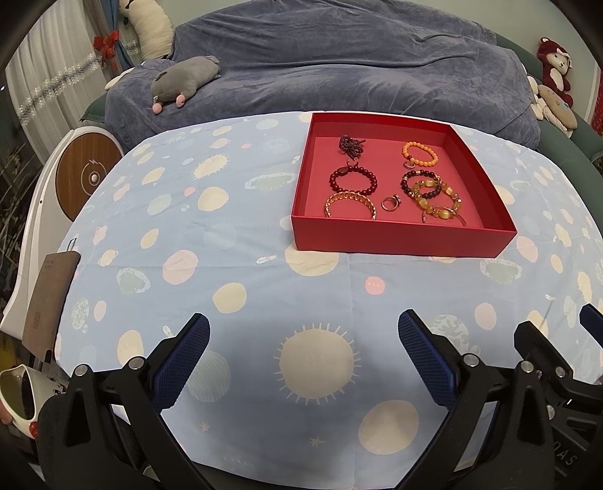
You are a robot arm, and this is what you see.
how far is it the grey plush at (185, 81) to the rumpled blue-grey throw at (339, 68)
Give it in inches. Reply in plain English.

Straight-line distance, the grey plush at (185, 81) to the rumpled blue-grey throw at (339, 68): 28 inches.

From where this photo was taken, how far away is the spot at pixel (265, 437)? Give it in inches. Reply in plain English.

The camera sees the spot at pixel (265, 437) at a depth of 5 inches.

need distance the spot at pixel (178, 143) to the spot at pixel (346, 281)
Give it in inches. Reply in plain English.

The spot at pixel (178, 143) and the spot at pixel (346, 281) sit about 19 inches from each other.

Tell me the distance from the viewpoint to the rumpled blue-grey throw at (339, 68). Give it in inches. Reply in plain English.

Along the camera's viewing axis, the rumpled blue-grey throw at (339, 68) is 33 inches out.

